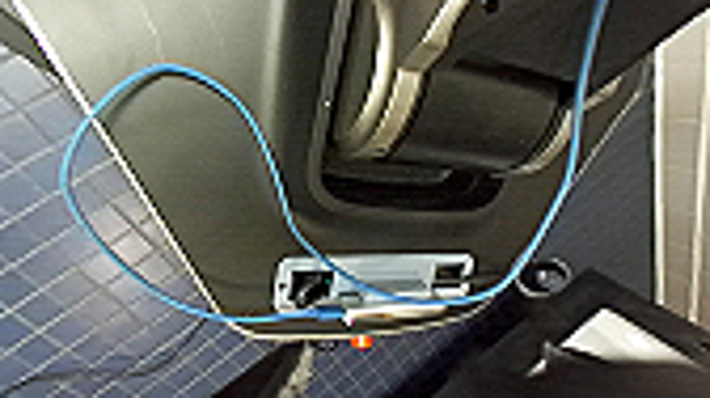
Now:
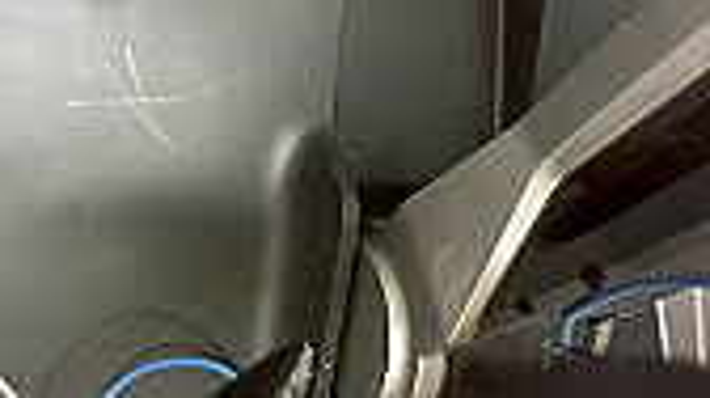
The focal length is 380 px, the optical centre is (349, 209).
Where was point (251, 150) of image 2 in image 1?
out of view
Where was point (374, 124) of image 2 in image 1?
out of view
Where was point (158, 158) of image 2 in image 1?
out of view
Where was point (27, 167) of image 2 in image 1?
out of view
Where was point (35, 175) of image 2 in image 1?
out of view
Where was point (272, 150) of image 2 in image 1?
out of view
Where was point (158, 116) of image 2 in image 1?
out of view
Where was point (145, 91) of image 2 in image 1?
out of view
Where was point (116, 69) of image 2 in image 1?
out of view
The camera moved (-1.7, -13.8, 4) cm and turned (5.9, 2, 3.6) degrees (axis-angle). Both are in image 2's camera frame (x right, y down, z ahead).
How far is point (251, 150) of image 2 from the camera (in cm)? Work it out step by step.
Same point in image 1: out of view, so can't triangulate
Estimated depth ≈ 23.1 cm
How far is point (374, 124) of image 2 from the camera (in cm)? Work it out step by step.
Same point in image 1: out of view, so can't triangulate
Estimated depth ≈ 30.0 cm
